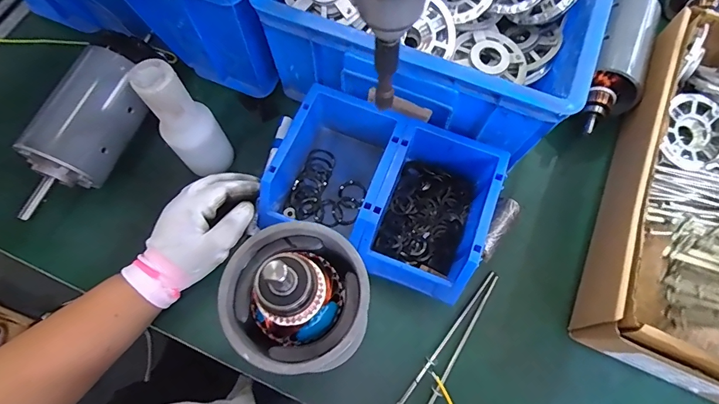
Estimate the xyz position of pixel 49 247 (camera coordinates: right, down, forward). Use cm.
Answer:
(-35.3, 5.2, 46.6)

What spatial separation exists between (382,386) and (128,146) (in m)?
0.37

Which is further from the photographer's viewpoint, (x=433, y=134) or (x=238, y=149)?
(x=238, y=149)

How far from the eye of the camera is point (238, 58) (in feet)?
1.52

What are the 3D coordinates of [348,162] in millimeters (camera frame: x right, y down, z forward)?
(-13, -46, 472)

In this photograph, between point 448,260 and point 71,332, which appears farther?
point 448,260

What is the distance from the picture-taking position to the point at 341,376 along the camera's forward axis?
0.39 meters

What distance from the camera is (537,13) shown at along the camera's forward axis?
16.35 inches

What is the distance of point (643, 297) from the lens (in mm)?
410

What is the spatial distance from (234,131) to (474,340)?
35.2 centimetres

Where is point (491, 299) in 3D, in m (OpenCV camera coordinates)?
(0.135, 0.100, 0.415)

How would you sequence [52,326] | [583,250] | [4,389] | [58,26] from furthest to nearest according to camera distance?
1. [58,26]
2. [583,250]
3. [52,326]
4. [4,389]

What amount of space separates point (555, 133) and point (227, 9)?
39.2 cm

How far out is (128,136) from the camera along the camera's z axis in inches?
17.78

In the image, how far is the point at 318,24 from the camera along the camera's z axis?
357 millimetres

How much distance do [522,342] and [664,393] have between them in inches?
5.49

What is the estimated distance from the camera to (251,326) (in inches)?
10.06

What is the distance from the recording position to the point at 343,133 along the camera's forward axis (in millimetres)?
480

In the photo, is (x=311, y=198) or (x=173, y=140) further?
(x=311, y=198)

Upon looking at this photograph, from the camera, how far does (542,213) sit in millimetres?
453

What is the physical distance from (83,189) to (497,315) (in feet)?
1.54

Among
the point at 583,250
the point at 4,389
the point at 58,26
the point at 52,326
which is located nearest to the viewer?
the point at 4,389

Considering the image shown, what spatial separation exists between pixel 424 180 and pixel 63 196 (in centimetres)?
39.7
